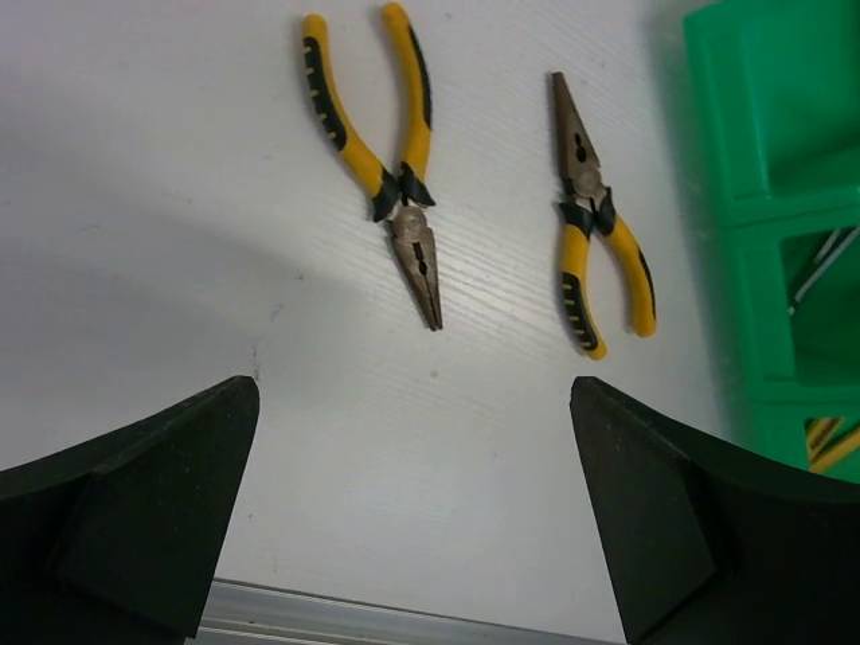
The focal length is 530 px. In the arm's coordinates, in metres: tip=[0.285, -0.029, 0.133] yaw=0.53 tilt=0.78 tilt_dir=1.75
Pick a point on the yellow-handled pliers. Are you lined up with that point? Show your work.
Yellow-handled pliers: at (589, 211)
Going straight down, the gripper lands at: (341, 320)
Gap right in the image ≈ 0.139 m
Gap up in the image ≈ 0.058 m
Image right, in the arm's axes = (cos(yaw), sin(yaw)) = (cos(0.53), sin(0.53)) = (0.863, 0.506)
Image up, in the arm's axes = (-sin(yaw), cos(yaw)) = (-0.506, 0.863)
Move = gap right * image right + gap up * image up = 0.139 * (0.863, 0.506) + 0.058 * (-0.506, 0.863) = (0.091, 0.120) m
Goal = tip + move = (0.285, -0.029) + (0.091, 0.120) = (0.376, 0.091) m
Length of the move = sqrt(0.091^2 + 0.120^2) = 0.151 m
Lined up (within 0.02 m)? 0.151 >= 0.02, so no
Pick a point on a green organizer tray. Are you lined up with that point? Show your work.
Green organizer tray: at (774, 63)
Going straight down, the gripper lands at: (341, 320)
Gap right in the image ≈ 0.277 m
Gap up in the image ≈ 0.151 m
Image right, in the arm's axes = (cos(yaw), sin(yaw)) = (cos(0.53), sin(0.53)) = (0.863, 0.506)
Image up, in the arm's axes = (-sin(yaw), cos(yaw)) = (-0.506, 0.863)
Move = gap right * image right + gap up * image up = 0.277 * (0.863, 0.506) + 0.151 * (-0.506, 0.863) = (0.163, 0.270) m
Goal = tip + move = (0.285, -0.029) + (0.163, 0.270) = (0.448, 0.241) m
Length of the move = sqrt(0.163^2 + 0.270^2) = 0.315 m
Lined up (within 0.02 m)? 0.315 >= 0.02, so no
